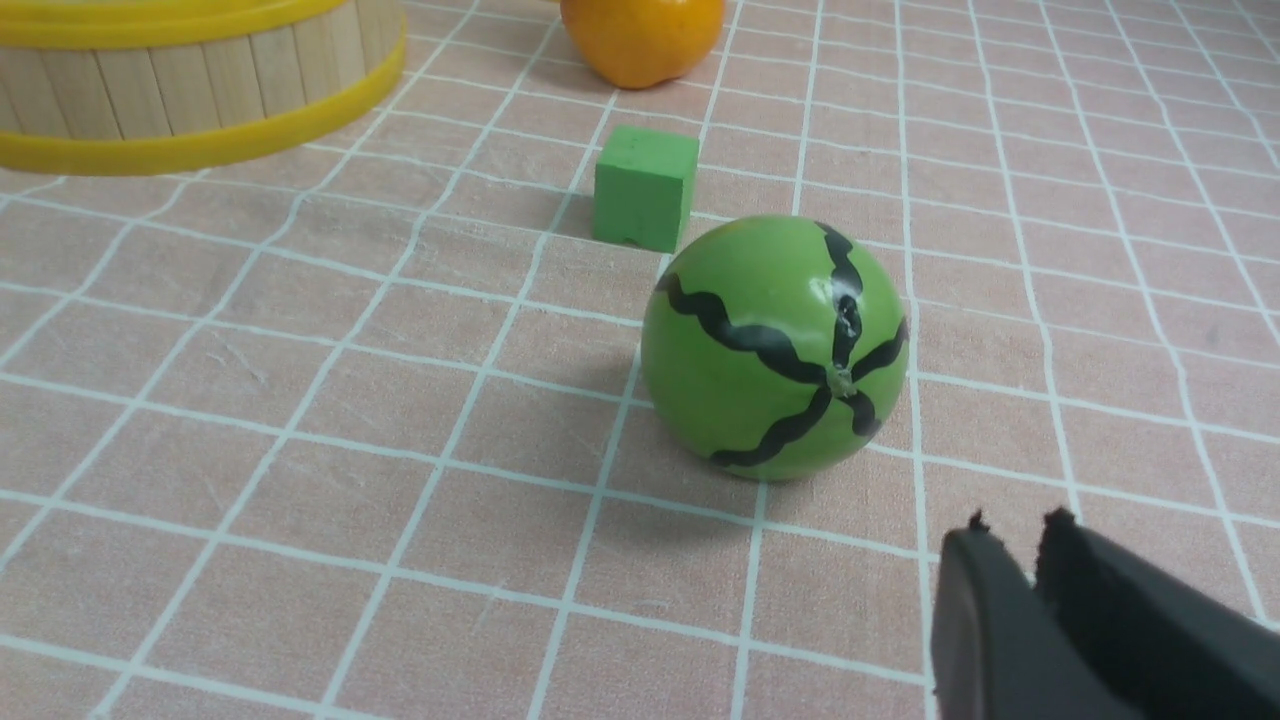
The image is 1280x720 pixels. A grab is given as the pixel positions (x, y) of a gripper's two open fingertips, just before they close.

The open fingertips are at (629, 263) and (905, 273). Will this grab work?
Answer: No

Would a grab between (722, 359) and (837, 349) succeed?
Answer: No

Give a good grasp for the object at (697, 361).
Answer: [[620, 332], [929, 366]]

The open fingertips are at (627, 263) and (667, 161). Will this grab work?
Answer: Yes

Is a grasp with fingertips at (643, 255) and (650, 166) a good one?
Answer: Yes

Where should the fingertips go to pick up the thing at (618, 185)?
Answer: [[577, 194], [715, 221]]

